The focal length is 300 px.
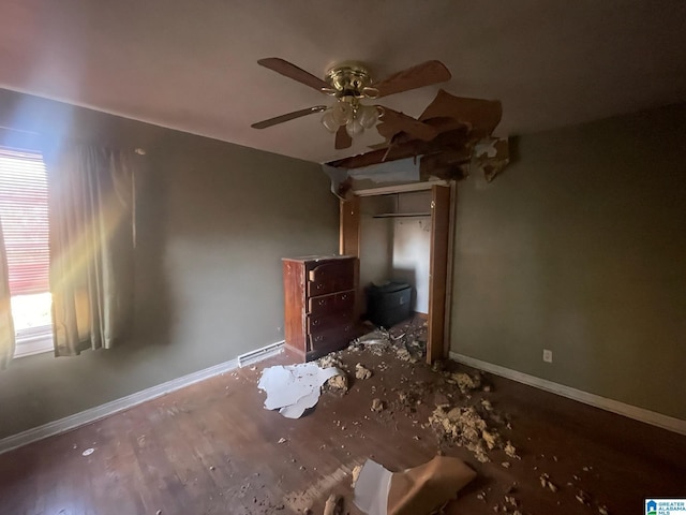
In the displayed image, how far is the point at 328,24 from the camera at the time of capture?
1256 mm

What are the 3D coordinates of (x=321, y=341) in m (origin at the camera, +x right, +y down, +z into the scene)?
(-0.24, 0.94, 3.29)

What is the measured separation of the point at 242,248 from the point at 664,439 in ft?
12.0

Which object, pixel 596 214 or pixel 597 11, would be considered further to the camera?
pixel 596 214

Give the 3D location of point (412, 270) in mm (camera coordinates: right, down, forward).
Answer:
(1132, 219, 4840)

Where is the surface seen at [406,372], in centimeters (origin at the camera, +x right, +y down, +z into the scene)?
(63, 114, 294)

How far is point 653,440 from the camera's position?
201cm

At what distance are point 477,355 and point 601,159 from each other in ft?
6.71

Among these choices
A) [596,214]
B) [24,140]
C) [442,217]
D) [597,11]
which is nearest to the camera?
[597,11]

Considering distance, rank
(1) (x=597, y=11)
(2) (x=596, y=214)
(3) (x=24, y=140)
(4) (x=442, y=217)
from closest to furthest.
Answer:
(1) (x=597, y=11), (3) (x=24, y=140), (2) (x=596, y=214), (4) (x=442, y=217)

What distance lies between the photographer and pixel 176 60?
4.97ft

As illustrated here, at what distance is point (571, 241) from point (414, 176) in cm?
163

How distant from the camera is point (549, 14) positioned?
1.18 metres

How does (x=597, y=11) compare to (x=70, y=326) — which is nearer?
(x=597, y=11)

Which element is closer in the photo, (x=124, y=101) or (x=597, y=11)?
(x=597, y=11)

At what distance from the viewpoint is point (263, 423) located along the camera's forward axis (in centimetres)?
220

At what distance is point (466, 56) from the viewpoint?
58.1 inches

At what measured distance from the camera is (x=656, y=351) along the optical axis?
2164 mm

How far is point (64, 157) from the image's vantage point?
1.98m

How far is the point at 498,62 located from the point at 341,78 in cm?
82

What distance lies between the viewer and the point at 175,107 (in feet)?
6.86

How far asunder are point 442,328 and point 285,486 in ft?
7.18

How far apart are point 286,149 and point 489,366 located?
10.0ft
